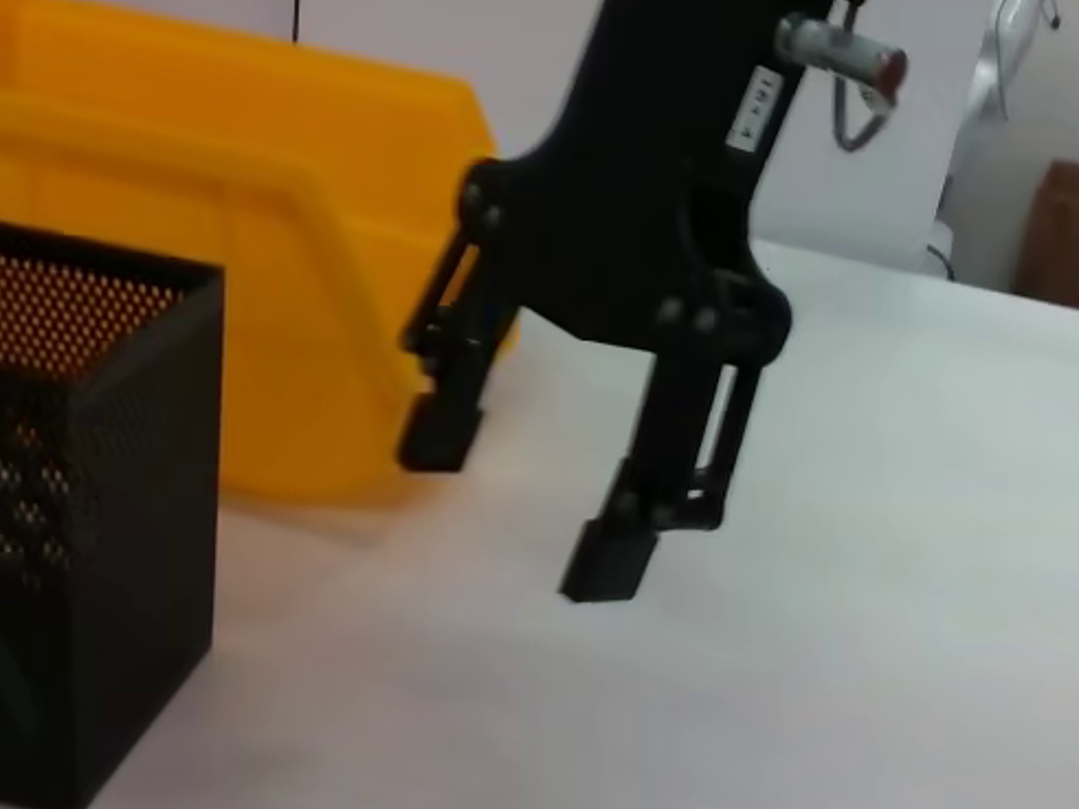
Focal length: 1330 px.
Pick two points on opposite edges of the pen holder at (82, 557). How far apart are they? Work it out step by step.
Actual size: about 12.7 cm
Opposite edges: (91, 245), (91, 799)
Apparent size = 799 - 245 = 554 px
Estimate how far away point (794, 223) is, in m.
0.805
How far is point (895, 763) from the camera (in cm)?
36.2
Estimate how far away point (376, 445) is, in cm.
41.0
